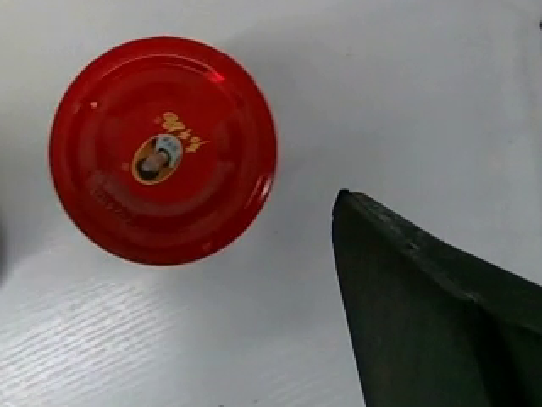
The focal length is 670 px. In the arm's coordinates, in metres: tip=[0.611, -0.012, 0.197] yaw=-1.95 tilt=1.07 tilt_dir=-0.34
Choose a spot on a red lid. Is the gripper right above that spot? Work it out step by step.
Red lid: pixel (163, 146)
Going straight down, the gripper lands at: (164, 211)
Error right in the image ≈ 0.000 m
Error up in the image ≈ 0.018 m
Image right, in the arm's axes = (cos(yaw), sin(yaw)) = (cos(-1.95), sin(-1.95)) = (-0.370, -0.929)
Image up, in the arm's axes = (-sin(yaw), cos(yaw)) = (0.929, -0.370)
Move = error right × image right + error up × image up = 0.000 × (-0.370, -0.929) + 0.018 × (0.929, -0.370) = (0.017, -0.007) m
New position = tip + move = (0.611, -0.012) + (0.017, -0.007) = (0.628, -0.019) m
Length of the move = √(0.017² + (-0.007)²) = 0.018 m
Lined up (within 0.02 m)? 0.018 < 0.02, so yes
